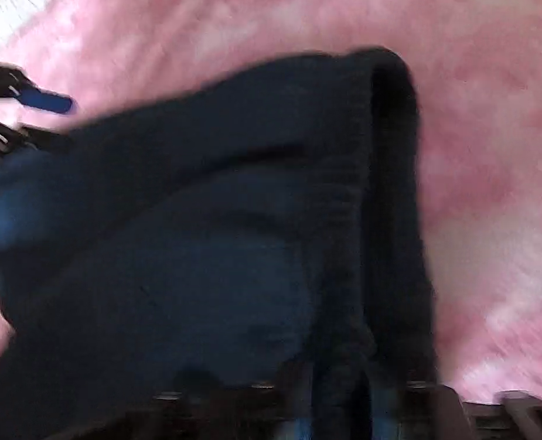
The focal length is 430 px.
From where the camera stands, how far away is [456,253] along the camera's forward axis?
0.193m

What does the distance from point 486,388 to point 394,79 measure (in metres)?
0.162

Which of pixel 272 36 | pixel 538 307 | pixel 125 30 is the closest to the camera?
pixel 538 307

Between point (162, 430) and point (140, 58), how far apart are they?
0.408 metres

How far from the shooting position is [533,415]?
0.228 feet

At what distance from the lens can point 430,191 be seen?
0.690ft

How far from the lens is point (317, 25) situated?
0.300 meters

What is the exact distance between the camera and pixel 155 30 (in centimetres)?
41.6

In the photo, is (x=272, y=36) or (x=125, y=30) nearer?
(x=272, y=36)

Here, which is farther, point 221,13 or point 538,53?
point 221,13

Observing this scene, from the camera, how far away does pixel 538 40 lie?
8.14 inches

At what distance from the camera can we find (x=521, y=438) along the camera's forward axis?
61 millimetres

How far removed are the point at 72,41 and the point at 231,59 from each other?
0.335 meters

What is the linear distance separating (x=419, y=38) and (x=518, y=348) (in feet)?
0.640

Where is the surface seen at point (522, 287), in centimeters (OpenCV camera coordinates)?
(11.2, 2.9, 17.1)

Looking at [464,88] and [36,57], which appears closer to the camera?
[464,88]

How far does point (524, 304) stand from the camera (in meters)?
0.168

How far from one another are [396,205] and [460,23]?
5.90 inches

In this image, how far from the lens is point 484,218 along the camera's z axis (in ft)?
0.629

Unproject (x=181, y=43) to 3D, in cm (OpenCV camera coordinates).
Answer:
(-8.8, -16.7, 38.2)

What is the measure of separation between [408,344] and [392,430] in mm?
71

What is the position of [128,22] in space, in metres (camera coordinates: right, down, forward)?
(-0.174, -0.233, 0.456)

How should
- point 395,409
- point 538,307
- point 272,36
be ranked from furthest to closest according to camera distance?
point 272,36, point 538,307, point 395,409
